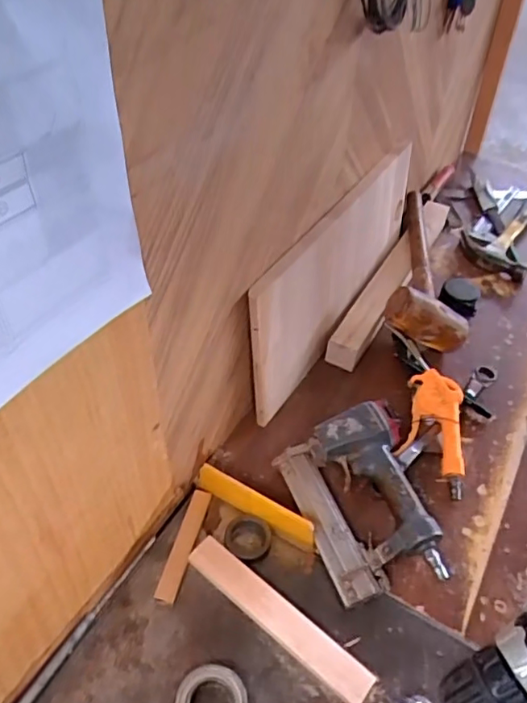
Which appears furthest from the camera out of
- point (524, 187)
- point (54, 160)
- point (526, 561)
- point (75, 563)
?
point (524, 187)

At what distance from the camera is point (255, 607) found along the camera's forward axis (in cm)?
53.1

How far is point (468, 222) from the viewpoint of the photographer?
109.0 cm

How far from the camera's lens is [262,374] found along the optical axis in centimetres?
62.6

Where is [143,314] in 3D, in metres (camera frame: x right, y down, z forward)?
(-0.088, -0.028, 0.416)

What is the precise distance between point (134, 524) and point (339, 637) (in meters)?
0.218

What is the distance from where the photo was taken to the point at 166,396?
1.648ft

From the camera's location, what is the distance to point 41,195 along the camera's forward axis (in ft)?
0.946

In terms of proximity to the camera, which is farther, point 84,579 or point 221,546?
point 221,546

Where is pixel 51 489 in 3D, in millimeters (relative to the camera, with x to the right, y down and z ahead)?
(-150, 98, 398)

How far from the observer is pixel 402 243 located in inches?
36.96

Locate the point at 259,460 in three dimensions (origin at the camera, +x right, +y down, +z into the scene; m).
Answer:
(-0.005, 0.125, 0.646)

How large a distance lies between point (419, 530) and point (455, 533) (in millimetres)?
72

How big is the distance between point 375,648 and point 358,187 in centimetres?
53.1

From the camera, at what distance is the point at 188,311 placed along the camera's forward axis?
0.484m

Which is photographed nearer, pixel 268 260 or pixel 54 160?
pixel 54 160

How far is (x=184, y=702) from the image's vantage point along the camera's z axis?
0.469 m

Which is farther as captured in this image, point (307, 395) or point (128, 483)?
point (307, 395)

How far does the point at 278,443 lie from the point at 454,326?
0.300m

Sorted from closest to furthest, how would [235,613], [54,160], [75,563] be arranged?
[54,160]
[75,563]
[235,613]

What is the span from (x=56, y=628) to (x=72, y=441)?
19.9cm

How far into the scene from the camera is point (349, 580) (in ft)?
1.777

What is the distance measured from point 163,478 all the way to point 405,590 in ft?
0.870
